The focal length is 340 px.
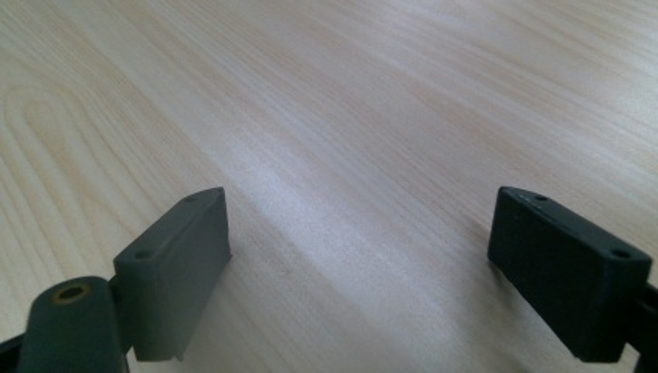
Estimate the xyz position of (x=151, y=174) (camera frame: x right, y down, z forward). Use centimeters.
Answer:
(-6.2, -0.4, 11.8)

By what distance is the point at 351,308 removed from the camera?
9.6 cm

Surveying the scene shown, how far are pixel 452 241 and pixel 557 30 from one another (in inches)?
4.68

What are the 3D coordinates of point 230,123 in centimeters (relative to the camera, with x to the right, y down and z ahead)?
(-3.7, -2.4, 12.8)

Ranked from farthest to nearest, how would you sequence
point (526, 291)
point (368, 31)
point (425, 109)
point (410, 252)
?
1. point (368, 31)
2. point (425, 109)
3. point (410, 252)
4. point (526, 291)

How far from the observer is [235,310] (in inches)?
3.78

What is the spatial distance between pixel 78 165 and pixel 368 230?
0.346 ft

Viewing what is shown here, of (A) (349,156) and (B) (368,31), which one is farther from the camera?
(B) (368,31)

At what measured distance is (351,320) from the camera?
0.310 ft

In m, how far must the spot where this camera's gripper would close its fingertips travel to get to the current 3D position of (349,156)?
0.019

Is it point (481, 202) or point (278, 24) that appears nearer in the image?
point (481, 202)

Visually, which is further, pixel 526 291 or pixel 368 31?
pixel 368 31

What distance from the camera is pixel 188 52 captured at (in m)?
0.148

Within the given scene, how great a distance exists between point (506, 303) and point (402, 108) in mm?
76

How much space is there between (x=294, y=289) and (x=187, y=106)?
0.276 ft

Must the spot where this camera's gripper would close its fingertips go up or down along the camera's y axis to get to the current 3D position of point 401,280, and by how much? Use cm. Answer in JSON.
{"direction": "down", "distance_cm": 2.1}

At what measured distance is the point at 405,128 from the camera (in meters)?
0.126

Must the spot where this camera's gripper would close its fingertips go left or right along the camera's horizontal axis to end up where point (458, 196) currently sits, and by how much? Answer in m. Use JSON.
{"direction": "right", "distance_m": 0.035}

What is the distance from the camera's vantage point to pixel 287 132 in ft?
0.413

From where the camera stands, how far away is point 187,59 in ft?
0.478

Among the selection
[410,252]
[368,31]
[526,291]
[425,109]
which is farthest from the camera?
[368,31]

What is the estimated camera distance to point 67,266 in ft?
0.337

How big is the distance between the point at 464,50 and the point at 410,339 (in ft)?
0.395

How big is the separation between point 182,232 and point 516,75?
140mm

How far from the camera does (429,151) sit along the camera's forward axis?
4.78 inches

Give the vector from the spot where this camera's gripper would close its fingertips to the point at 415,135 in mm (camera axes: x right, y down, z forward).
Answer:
(23, -25, 12)

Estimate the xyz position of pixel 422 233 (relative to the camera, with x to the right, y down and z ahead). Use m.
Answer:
(0.030, 0.015, 0.106)
